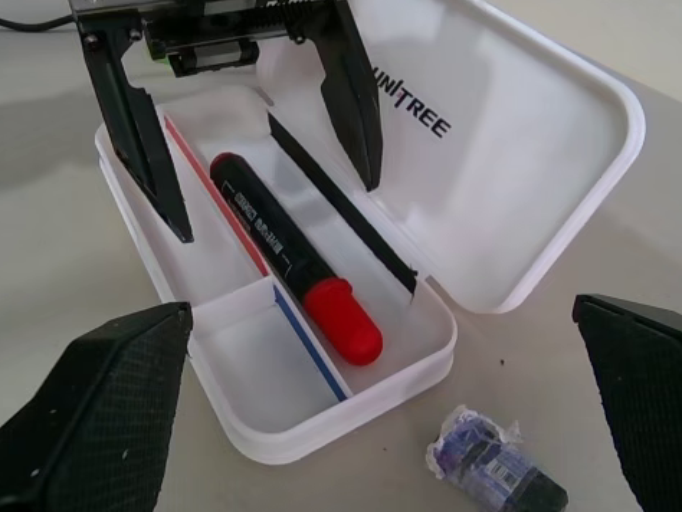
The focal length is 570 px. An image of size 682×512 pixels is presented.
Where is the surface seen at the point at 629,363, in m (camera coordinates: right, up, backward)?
(0.043, -0.016, -0.085)

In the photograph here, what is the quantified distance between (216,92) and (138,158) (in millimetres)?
129

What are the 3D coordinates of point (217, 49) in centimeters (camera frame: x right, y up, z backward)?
(-4.7, 7.8, -21.9)

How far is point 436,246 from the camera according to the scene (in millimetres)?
220

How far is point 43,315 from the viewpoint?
0.227 meters

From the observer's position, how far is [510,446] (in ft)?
0.562

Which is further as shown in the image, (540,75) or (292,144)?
(292,144)

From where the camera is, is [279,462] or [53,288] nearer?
[279,462]

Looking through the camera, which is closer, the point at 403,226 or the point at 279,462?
the point at 279,462

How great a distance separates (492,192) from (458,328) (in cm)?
5.6

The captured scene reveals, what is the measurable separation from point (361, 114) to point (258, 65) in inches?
4.01

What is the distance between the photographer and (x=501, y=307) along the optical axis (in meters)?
0.197

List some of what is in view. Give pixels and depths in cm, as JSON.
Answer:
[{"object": "crinkly wrap", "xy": [501, 469], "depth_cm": 16.7}, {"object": "red marker", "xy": [297, 278], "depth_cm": 22.1}]

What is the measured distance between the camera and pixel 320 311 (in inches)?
8.33

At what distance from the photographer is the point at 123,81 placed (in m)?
0.185

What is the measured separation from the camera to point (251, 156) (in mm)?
291

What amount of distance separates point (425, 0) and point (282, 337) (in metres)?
0.142

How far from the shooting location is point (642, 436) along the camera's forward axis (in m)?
0.080
